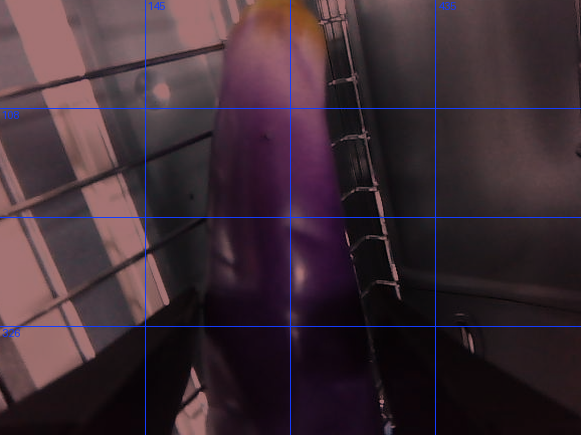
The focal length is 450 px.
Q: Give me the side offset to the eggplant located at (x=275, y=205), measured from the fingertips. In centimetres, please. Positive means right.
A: -0.3
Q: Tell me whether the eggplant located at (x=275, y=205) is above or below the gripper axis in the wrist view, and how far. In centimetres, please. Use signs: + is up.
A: 3.3
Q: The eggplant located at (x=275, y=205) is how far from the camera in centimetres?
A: 10.1
